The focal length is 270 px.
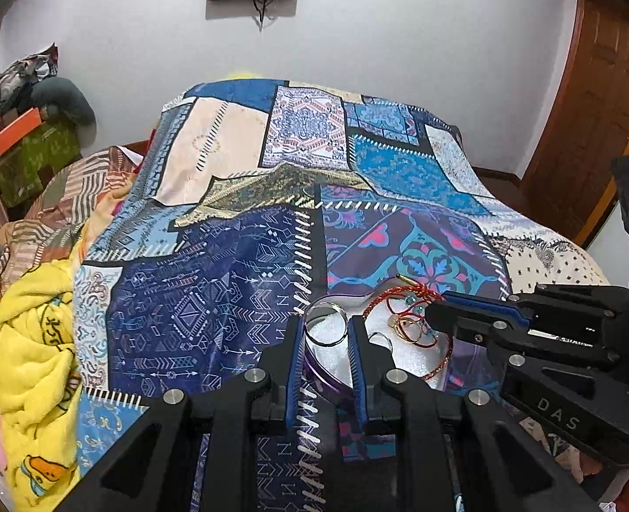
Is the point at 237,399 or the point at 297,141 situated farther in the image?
the point at 297,141

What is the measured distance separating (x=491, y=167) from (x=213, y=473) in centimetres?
220.0

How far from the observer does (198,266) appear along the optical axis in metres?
0.205

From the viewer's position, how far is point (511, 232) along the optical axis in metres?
0.297

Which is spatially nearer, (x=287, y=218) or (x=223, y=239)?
(x=223, y=239)

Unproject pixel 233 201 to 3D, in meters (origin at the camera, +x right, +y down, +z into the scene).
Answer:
(-0.101, -0.067, 0.321)

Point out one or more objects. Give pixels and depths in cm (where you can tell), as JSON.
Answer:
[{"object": "purple heart-shaped jewelry box", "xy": [321, 376], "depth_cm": 14.5}, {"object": "yellow blanket", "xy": [32, 356]}, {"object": "bracelet", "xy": [396, 296]}, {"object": "blue patchwork cover", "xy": [238, 281], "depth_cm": 18.9}, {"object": "wooden door", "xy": [590, 104]}, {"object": "silver ring", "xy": [326, 325]}]

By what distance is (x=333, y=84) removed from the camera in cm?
113.8

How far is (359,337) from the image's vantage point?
104 mm

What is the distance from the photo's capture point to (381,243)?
23.0 centimetres

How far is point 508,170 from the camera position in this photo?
1655 millimetres

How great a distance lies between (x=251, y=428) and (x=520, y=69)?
6.753 feet

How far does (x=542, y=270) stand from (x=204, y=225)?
39.3 cm

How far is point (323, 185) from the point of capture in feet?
0.950

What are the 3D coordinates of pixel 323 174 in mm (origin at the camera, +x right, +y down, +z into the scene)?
(12, -112, 363)

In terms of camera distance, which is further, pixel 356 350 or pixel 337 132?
pixel 337 132

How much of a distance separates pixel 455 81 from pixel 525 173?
1.020m

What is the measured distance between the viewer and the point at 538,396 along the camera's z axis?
60mm
